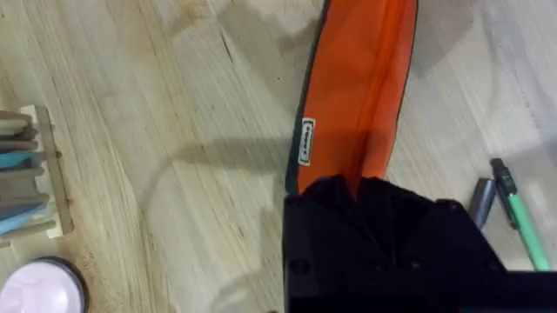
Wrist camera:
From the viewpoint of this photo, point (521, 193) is 28.4 cm away.
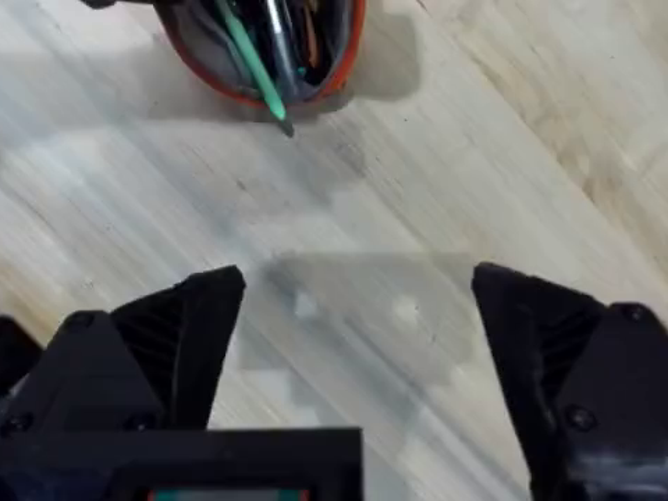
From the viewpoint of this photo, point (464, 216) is 42.5 cm away.
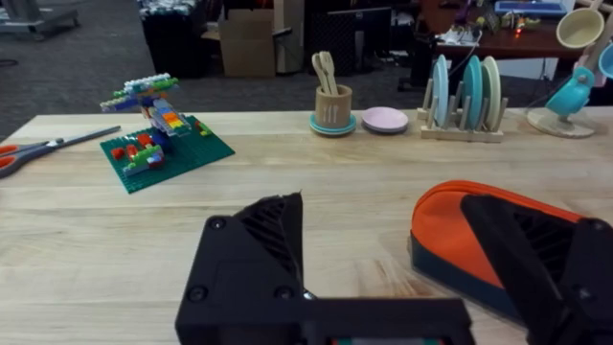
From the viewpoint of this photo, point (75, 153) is 54.6 cm away.
